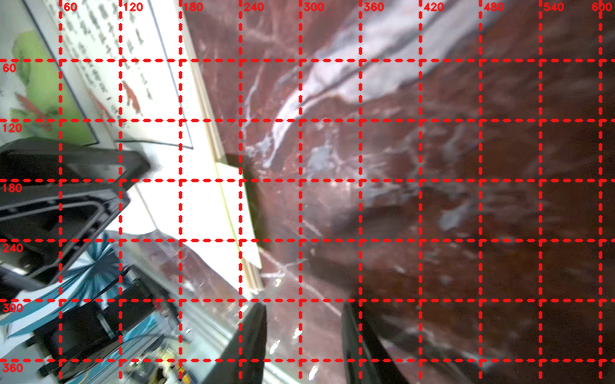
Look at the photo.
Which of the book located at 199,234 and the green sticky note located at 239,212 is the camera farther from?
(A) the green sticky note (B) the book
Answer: (B) the book
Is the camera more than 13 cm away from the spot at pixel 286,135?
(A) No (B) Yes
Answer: (A) No
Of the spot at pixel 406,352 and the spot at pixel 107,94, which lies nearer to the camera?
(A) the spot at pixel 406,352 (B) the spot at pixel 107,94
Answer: (A) the spot at pixel 406,352
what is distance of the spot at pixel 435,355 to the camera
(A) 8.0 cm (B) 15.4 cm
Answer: (A) 8.0 cm
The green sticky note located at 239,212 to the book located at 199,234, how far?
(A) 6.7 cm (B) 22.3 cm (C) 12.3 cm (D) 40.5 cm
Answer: (A) 6.7 cm
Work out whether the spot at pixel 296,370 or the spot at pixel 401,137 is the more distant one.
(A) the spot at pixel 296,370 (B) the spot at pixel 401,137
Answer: (A) the spot at pixel 296,370
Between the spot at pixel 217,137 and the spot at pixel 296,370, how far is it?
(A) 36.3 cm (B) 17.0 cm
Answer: (B) 17.0 cm
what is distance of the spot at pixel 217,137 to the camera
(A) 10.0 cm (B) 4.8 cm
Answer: (A) 10.0 cm
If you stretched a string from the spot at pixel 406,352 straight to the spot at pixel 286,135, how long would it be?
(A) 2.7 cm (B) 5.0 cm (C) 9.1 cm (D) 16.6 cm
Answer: (C) 9.1 cm
